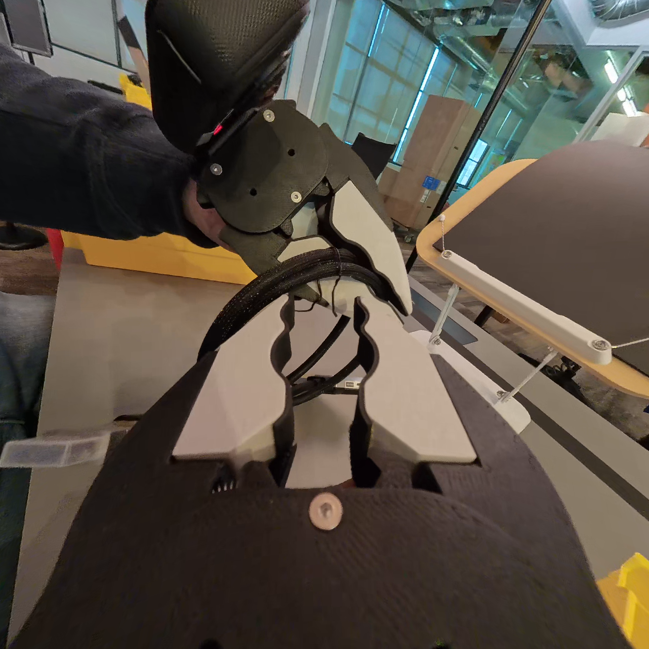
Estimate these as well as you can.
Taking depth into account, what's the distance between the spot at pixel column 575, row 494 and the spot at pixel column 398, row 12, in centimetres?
The distance is about 657.6 centimetres.
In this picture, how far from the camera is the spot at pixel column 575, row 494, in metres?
Its depth is about 0.339 metres.
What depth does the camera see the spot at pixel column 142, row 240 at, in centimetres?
Its depth is about 40.3 centimetres.
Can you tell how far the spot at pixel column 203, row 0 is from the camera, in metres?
The camera is 0.064 metres from the spot at pixel column 203, row 0.
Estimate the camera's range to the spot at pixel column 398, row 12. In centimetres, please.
Looks like 431.9 centimetres.
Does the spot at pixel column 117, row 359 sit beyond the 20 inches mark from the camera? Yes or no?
No
